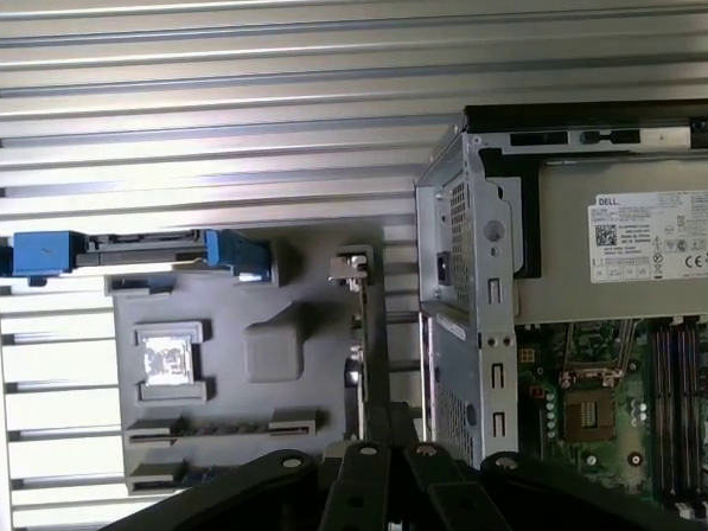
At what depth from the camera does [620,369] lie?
0.362 m

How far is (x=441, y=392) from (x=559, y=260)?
118mm

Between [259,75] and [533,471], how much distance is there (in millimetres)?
359

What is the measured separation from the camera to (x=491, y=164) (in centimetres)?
21.1

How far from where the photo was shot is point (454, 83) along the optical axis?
0.379 meters

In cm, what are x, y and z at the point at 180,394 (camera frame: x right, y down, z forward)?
(-13.5, 10.0, 36.3)

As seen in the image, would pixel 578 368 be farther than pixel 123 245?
Yes

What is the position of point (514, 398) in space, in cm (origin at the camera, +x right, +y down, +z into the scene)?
(7.2, 6.0, 20.8)

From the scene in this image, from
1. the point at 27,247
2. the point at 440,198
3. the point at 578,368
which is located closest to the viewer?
the point at 27,247

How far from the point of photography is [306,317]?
0.371 metres

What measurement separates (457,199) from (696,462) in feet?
0.963

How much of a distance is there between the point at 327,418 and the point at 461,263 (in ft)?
0.561

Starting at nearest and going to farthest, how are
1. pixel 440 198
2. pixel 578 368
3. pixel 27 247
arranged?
1. pixel 27 247
2. pixel 440 198
3. pixel 578 368

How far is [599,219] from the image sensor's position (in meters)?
0.224

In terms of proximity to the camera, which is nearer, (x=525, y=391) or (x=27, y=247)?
(x=27, y=247)

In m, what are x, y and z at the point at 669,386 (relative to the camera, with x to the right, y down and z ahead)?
(0.248, 0.096, 0.363)

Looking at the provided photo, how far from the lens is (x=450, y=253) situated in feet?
1.063

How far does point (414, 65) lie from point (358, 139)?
2.94 inches

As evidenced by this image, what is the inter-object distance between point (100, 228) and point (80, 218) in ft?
0.060

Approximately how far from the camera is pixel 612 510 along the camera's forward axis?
87 mm

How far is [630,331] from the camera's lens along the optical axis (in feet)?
1.147

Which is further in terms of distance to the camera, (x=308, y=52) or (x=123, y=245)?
(x=308, y=52)

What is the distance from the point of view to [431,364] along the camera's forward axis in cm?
32.5
